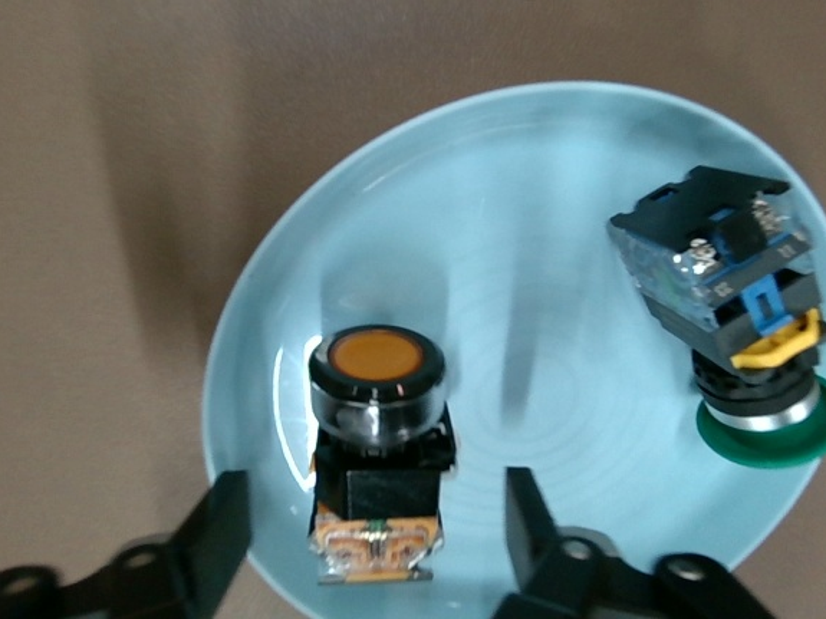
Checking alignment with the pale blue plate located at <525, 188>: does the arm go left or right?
Right.
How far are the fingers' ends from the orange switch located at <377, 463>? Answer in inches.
1.3 inches.
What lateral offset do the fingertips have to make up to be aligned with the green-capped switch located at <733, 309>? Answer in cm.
8.8 centimeters right.
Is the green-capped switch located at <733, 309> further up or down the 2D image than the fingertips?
Up.
